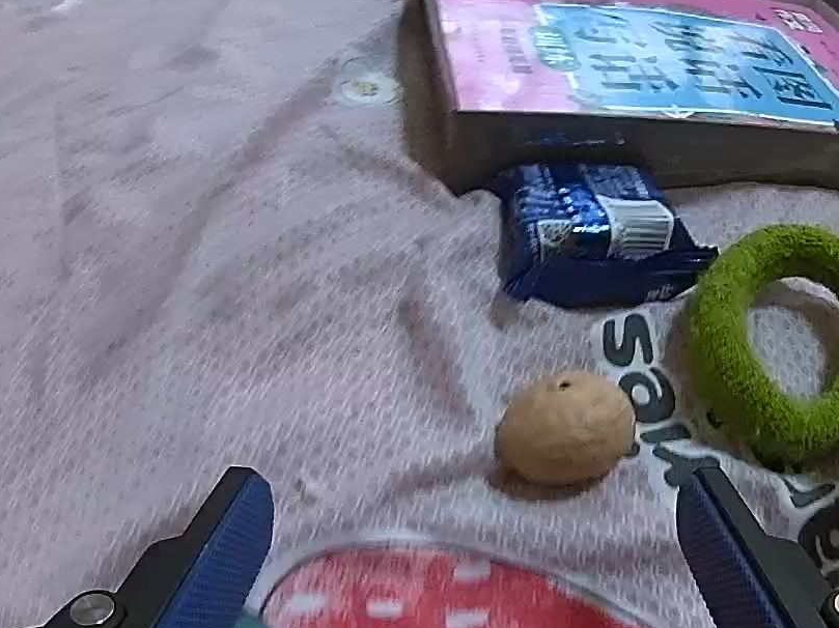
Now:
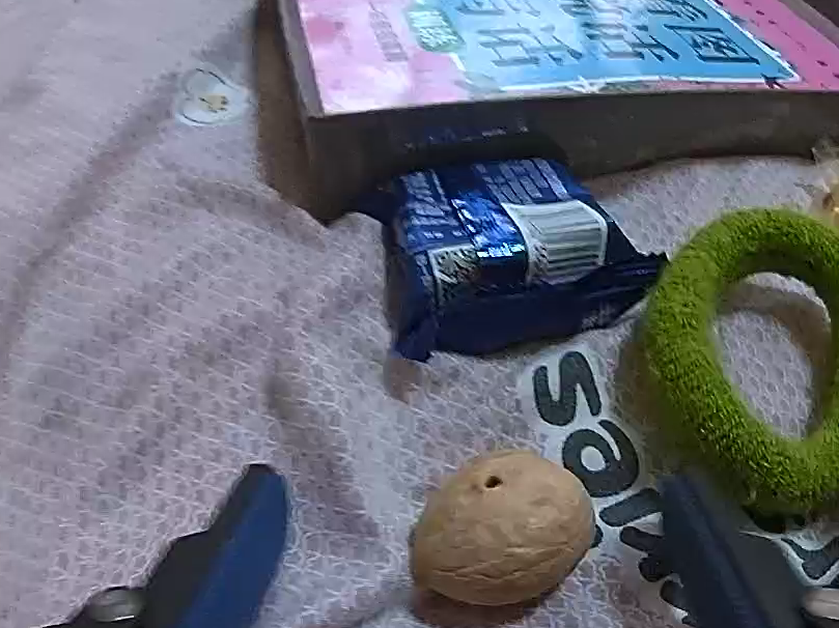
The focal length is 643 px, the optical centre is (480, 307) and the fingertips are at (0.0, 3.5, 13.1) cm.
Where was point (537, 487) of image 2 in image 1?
[596, 391]
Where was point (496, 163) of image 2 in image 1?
[595, 165]
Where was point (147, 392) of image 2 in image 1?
[305, 298]
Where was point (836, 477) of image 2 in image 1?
[826, 433]
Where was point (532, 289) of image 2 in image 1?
[611, 260]
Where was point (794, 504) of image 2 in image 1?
[790, 447]
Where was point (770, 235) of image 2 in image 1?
[802, 245]
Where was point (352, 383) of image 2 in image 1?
[467, 311]
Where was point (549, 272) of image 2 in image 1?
[625, 249]
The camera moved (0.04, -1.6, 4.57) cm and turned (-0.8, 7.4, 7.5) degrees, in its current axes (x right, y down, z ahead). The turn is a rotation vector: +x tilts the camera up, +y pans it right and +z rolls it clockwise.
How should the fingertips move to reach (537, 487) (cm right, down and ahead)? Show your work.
In image 1: (596, 391)
Lens distortion: small
Without the rotation = (596, 391) rotated by (0.8, -7.4, -7.5) degrees = (521, 370)
Shift in y = 370 - 487 = -117 px
Pixels from centre = 370 - 307 = 63 px
Depth = (focal length * move down - pixels from centre * move ahead) / shift = (643 * (-1.6) - 63 * 4.57) / (-117) = (-1028.8 - 287.91) / (-117) = -1316.71 / (-117) = 11.3 cm
Right of the camera = (x - centre x) * depth / focal length = (537 - 480) * 11.3 / 643 = 1.0 cm
Down from the camera = (y - centre y) * depth / focal length = (487 - 307) * 11.3 / 643 = 3.2 cm
Offset = (right, down, depth) - fingertips = (1.0, 3.2, 11.3) - (0.0, 3.5, 13.1) = (1.0, -0.3, -1.8) cm
Would closing now pinch that exact spot? yes
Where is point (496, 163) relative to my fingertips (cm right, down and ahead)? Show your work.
In image 1: (595, 165)
Lens distortion: too large to triangulate
Estimated depth: about 18.0 cm
Right of the camera = (x - centre x) * depth / focal length = (496 - 480) * 18.0 / 643 = 0.4 cm
Down from the camera = (y - centre y) * depth / focal length = (163 - 307) * 18.0 / 643 = -4.0 cm
Offset = (right, down, depth) - fingertips = (0.4, -4.0, 18.0) - (0.0, 3.5, 13.1) = (0.4, -7.5, 4.9) cm
Would closing now pinch that exact spot? no
